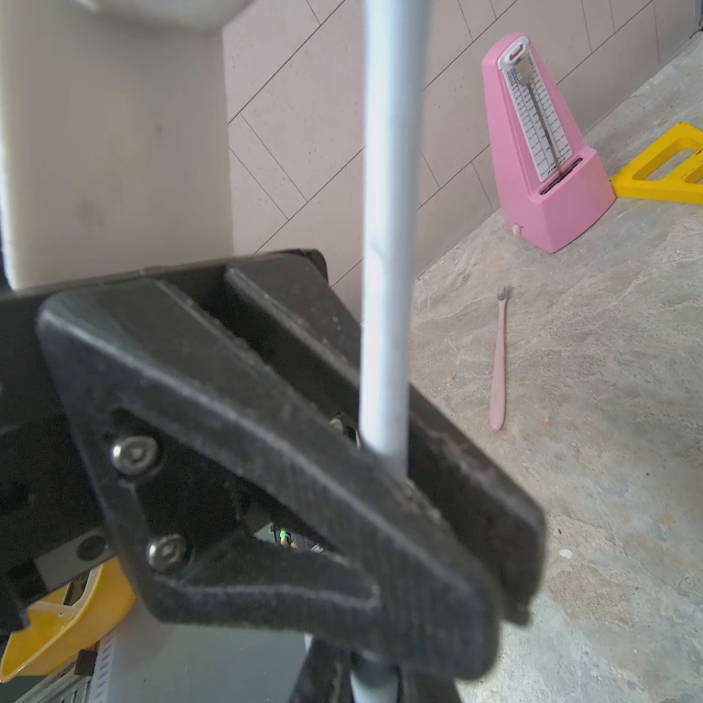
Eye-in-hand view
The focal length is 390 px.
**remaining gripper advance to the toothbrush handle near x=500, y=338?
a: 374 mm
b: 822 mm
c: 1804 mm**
a

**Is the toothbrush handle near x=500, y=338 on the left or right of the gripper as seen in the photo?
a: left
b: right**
b

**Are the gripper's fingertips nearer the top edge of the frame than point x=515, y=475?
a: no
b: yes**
a

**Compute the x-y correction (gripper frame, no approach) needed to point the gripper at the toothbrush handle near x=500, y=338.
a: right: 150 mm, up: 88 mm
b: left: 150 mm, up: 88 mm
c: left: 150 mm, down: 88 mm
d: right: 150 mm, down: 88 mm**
d

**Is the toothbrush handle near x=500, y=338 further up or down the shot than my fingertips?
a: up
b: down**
a

